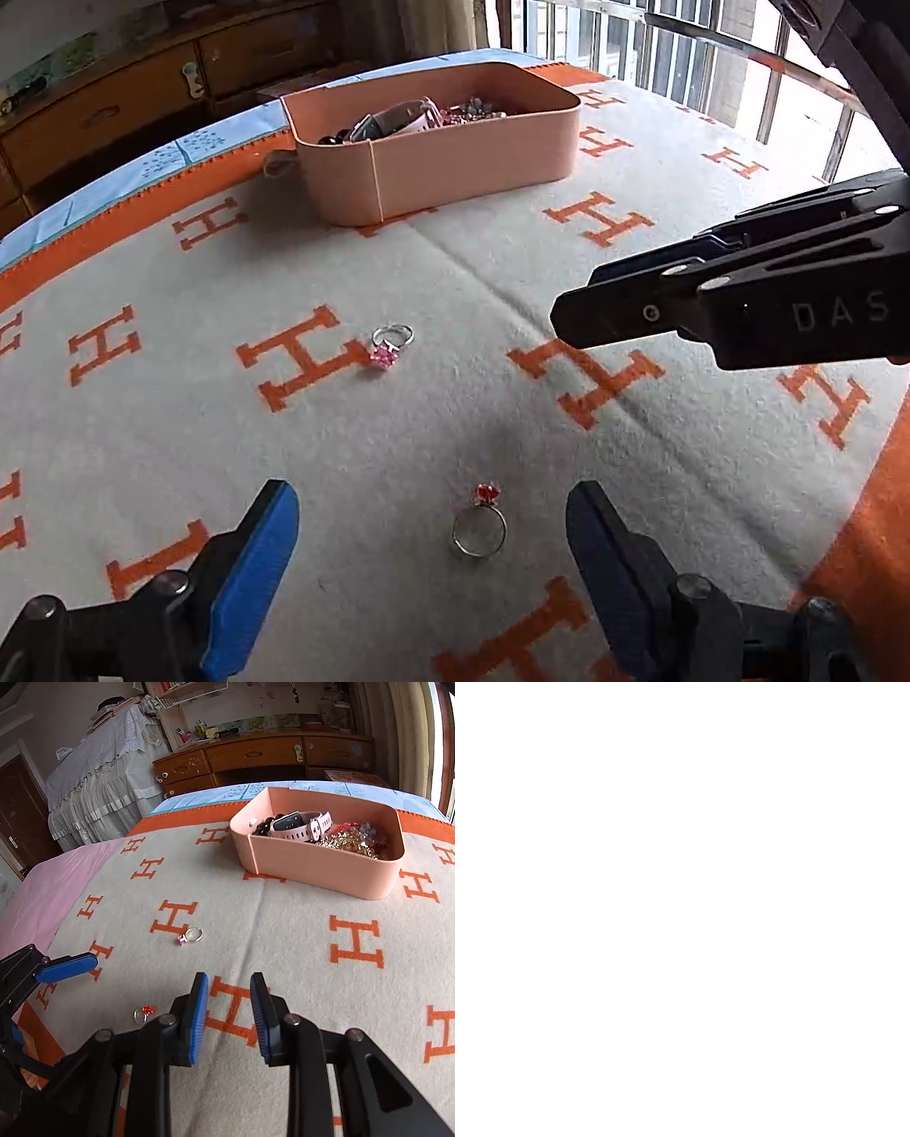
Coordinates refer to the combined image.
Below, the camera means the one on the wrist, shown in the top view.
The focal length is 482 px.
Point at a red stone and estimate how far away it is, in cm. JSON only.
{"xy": [481, 526], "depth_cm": 14.0}
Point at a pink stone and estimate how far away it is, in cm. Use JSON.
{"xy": [391, 342], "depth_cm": 19.2}
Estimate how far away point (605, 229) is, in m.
0.234
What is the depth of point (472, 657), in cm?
11.5
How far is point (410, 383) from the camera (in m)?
0.178
